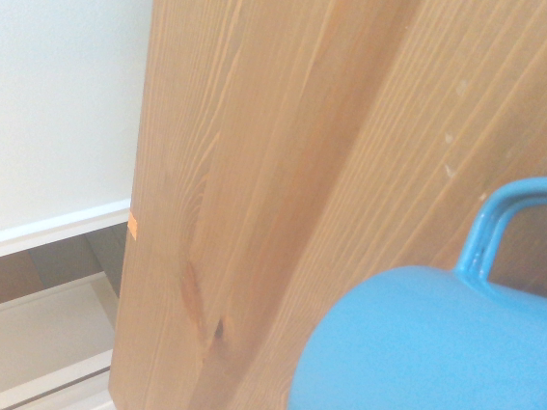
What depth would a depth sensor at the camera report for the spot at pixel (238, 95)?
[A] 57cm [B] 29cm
B
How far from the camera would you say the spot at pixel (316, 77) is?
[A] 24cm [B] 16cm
A
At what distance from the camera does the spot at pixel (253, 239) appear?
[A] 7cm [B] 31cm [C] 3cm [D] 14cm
B
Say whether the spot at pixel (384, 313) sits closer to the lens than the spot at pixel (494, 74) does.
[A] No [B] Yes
B
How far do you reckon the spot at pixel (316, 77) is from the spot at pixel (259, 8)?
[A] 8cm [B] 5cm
B
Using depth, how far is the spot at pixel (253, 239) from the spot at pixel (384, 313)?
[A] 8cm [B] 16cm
B
